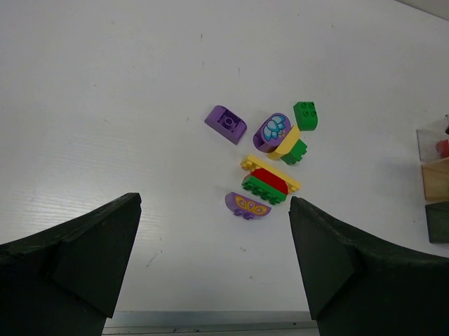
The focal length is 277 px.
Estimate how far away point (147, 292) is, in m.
0.348
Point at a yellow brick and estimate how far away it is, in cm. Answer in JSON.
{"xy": [286, 142], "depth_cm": 43.0}
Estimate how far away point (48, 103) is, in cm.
36.8
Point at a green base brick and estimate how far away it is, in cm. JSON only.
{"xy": [263, 190], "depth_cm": 40.1}
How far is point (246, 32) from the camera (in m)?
0.502
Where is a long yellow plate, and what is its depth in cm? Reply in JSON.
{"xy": [253, 163], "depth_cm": 41.1}
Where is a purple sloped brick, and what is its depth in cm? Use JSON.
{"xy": [225, 124], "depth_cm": 41.8}
